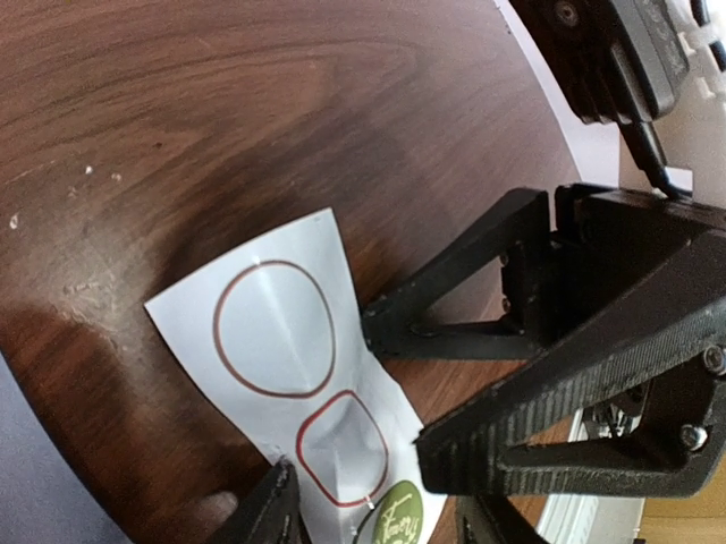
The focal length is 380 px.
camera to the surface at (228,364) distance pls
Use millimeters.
80 millimeters from the camera.
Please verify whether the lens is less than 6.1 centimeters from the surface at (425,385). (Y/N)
N
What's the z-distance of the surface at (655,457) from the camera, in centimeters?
7 centimeters, roughly.
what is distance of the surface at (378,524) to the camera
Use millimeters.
96 millimeters.
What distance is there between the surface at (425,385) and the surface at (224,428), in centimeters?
Estimated: 8 centimeters.
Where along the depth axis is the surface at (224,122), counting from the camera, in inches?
Around 4 inches.
